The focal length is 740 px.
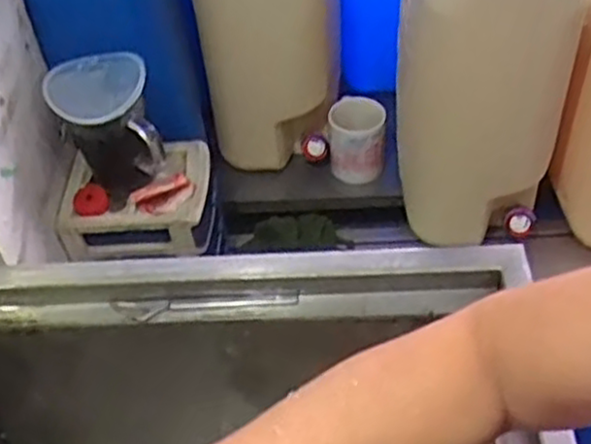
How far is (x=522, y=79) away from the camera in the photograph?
1017 mm

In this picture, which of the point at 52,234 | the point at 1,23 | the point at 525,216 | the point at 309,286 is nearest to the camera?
the point at 309,286

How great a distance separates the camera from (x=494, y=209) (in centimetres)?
100.2

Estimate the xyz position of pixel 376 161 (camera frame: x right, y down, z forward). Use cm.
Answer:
(11.9, -8.9, 109.5)

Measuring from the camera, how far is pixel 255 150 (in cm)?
114.0

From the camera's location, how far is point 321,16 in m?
0.99

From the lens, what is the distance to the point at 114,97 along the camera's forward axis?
0.79 m

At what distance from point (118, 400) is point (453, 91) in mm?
630

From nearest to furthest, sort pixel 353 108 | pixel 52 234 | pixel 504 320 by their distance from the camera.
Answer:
pixel 504 320, pixel 52 234, pixel 353 108

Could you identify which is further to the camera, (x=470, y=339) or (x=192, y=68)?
(x=192, y=68)

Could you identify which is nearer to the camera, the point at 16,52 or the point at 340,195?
the point at 16,52

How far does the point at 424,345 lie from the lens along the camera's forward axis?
1.346 ft

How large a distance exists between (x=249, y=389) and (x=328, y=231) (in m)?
0.25

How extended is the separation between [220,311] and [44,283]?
0.528ft

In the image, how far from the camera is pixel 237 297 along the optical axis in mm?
673

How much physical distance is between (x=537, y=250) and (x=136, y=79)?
621 mm

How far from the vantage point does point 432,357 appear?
1.329 feet

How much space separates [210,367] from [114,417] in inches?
5.56

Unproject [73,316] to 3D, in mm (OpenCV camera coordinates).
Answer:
(-200, 85, 674)

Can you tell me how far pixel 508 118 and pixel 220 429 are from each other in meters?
0.63

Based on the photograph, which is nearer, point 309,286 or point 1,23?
point 309,286

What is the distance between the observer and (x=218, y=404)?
3.429ft

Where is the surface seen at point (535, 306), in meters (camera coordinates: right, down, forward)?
(0.127, 0.045, 0.389)
